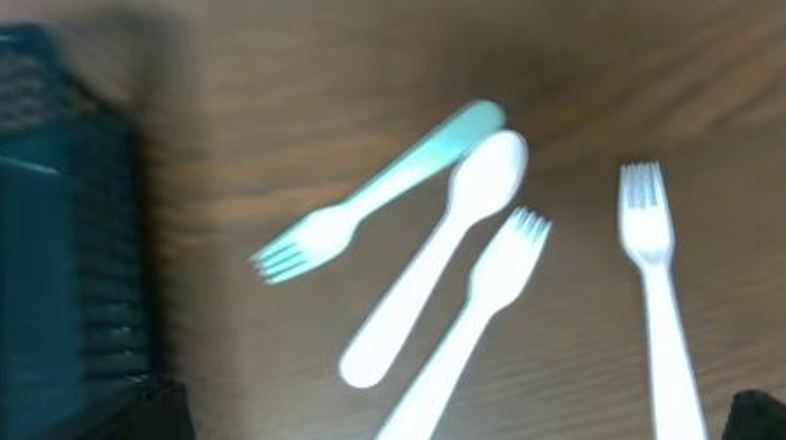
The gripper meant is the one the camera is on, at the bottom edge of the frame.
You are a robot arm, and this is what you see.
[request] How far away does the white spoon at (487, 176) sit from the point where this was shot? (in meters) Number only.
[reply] 0.324
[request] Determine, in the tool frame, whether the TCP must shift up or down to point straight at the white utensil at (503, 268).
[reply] down
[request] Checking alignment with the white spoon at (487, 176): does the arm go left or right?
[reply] right
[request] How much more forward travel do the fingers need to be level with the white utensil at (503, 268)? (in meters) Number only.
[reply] 0.203
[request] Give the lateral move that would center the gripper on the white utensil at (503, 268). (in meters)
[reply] 0.026 right
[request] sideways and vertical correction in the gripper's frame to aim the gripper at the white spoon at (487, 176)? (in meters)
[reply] 0.018 right, 0.042 down
